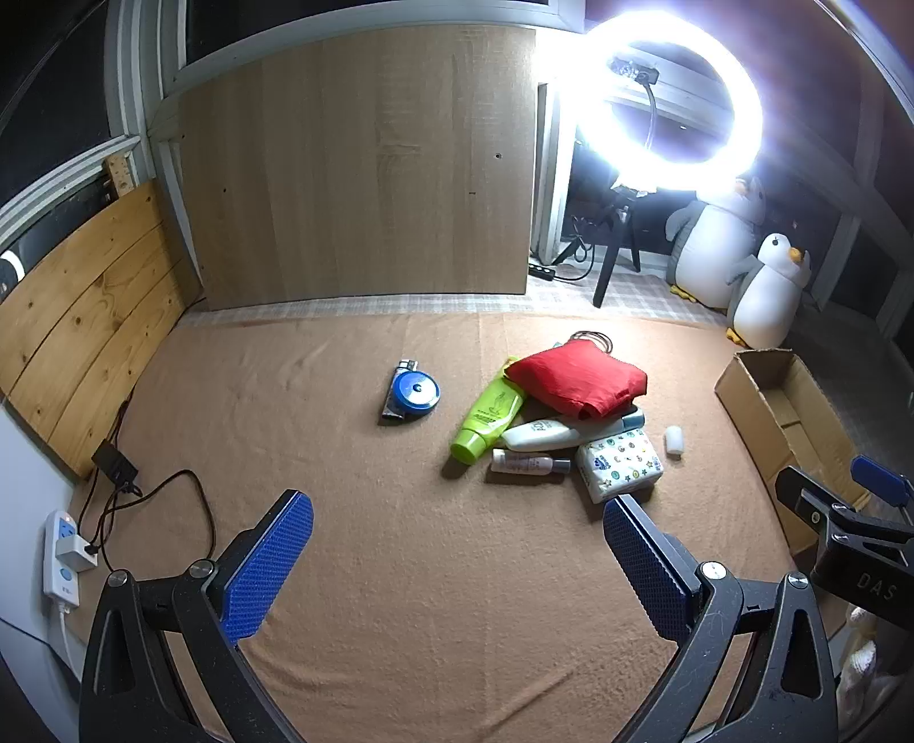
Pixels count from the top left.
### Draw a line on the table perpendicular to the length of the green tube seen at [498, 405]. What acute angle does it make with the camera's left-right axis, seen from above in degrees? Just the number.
31

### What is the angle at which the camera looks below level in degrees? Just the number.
45

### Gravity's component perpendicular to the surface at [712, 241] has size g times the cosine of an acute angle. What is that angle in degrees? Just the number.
73

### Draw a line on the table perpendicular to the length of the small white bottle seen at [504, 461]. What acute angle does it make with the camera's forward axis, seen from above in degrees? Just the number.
9

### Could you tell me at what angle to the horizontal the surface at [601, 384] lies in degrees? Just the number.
10

